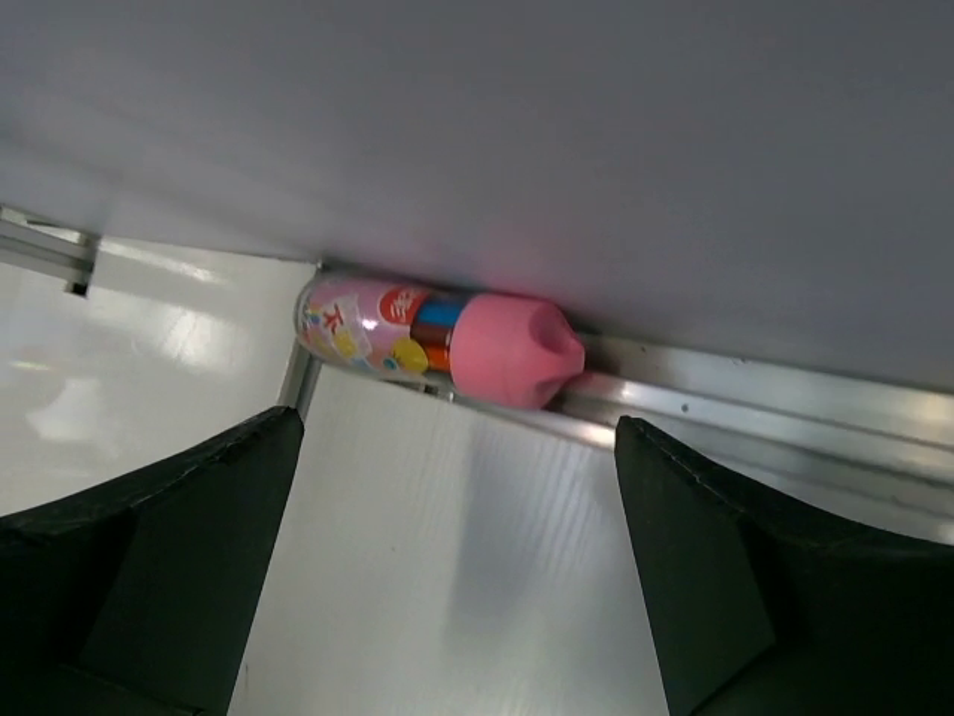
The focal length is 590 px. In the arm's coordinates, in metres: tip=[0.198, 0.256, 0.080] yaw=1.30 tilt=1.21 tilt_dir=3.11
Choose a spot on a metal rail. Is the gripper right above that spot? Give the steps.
Metal rail: at (746, 391)
Spot straight below the gripper: (569, 455)
Error right in the picture ≈ 0.059 m
Error up in the picture ≈ 0.019 m
Picture right, in the arm's axes = (cos(yaw), sin(yaw)) = (cos(1.30), sin(1.30)) = (0.267, 0.964)
Picture up, in the arm's axes = (-sin(yaw), cos(yaw)) = (-0.964, 0.267)
Move = error right × picture right + error up × picture up = 0.059 × (0.267, 0.964) + 0.019 × (-0.964, 0.267) = (-0.003, 0.062) m
Target = tip + move = (0.198, 0.256) + (-0.003, 0.062) = (0.195, 0.318) m
Distance to move = √((-0.003)² + 0.062²) = 0.062 m
Lined up (within 0.02 m)? 0.062 ≥ 0.02, so no
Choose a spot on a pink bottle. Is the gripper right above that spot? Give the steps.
Pink bottle: at (447, 334)
Spot straight below the gripper: (569, 455)
Error right in the picture ≈ -0.039 m
Error up in the picture ≈ 0.045 m
Picture right, in the arm's axes = (cos(yaw), sin(yaw)) = (cos(1.30), sin(1.30)) = (0.267, 0.964)
Picture up, in the arm's axes = (-sin(yaw), cos(yaw)) = (-0.964, 0.267)
Move = error right × picture right + error up × picture up = -0.039 × (0.267, 0.964) + 0.045 × (-0.964, 0.267) = (-0.054, -0.026) m
Target = tip + move = (0.198, 0.256) + (-0.054, -0.026) = (0.144, 0.230) m
Distance to move = √((-0.054)² + (-0.026)²) = 0.060 m
Lined up (within 0.02 m)? 0.060 ≥ 0.02, so no
